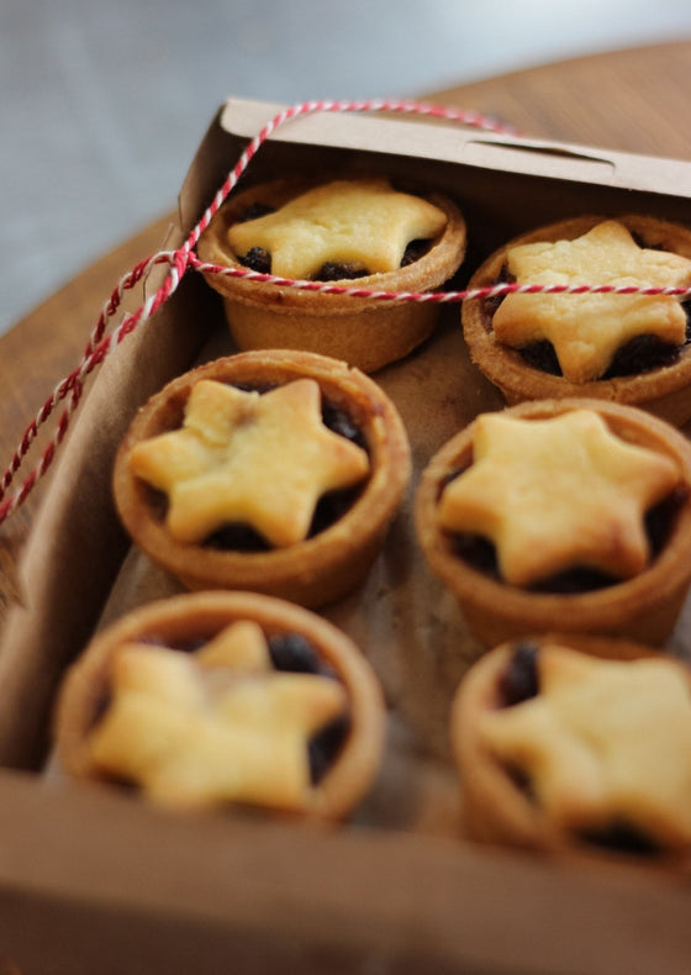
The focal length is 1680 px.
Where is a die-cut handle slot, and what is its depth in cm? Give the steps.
Position in the image: (539, 159)
Edges: (463, 148), (615, 172)
Apparent size = √((615 − 463)² + (172 − 148)²) = 154 px
Actual size ≈ 4.0 cm
Distance from the camera = focal length × actual size / apparent size = 1680 × 4.0 / 154 = 43.6 cm
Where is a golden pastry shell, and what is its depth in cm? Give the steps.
Position in the image: (207, 625)
Edges: (72, 664), (383, 709)
Apparent size = √((383 − 72)² + (709 − 664)²) = 314 px
Actual size ≈ 6.5 cm
Distance from the camera = focal length × actual size / apparent size = 1680 × 6.5 / 314 = 34.8 cm
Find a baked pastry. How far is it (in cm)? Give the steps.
Position in the image: (223, 706)
Edges: (61, 691), (381, 721)
Apparent size = √((381 − 61)² + (721 − 691)²) = 321 px
Actual size ≈ 6.4 cm
Distance from the camera = focal length × actual size / apparent size = 1680 × 6.4 / 321 = 33.5 cm
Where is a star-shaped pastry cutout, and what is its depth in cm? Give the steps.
Position in the image: (212, 723)
Edges: (101, 721), (343, 711)
Apparent size = √((343 − 101)² + (721 − 711)²) = 242 px
Actual size ≈ 4.8 cm
Distance from the camera = focal length × actual size / apparent size = 1680 × 4.8 / 242 = 33.3 cm
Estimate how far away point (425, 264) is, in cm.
44.1
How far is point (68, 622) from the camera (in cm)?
39.1
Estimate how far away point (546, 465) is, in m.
0.374
